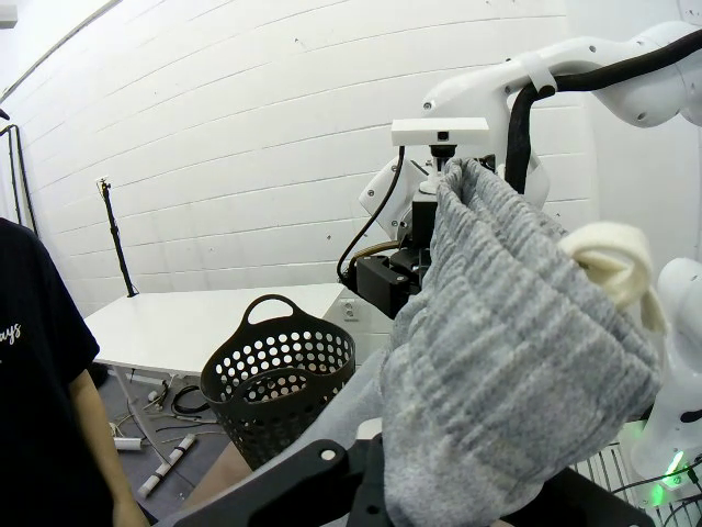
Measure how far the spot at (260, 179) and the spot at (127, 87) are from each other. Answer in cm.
101.8 centimetres
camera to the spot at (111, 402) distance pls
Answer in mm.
2409 millimetres
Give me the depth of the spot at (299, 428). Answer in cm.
49.6 centimetres
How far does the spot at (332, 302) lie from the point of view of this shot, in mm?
1253 millimetres
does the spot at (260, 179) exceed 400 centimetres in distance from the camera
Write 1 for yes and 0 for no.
0
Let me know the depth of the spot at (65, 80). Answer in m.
1.894 metres
